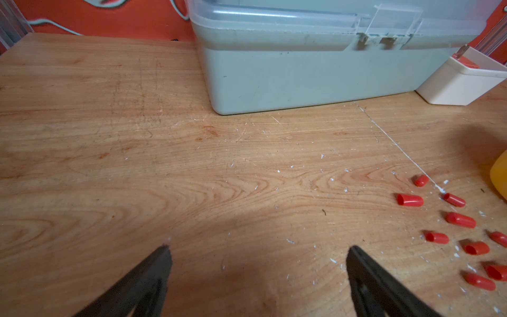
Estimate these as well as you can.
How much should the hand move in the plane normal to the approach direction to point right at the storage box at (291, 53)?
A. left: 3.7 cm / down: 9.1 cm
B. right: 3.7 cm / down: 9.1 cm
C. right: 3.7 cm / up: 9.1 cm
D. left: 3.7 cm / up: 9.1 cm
C
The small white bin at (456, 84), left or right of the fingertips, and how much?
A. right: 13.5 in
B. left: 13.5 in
A
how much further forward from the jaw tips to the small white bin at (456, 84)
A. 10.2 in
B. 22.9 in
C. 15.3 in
A
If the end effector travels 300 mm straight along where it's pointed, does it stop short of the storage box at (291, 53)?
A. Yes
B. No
B
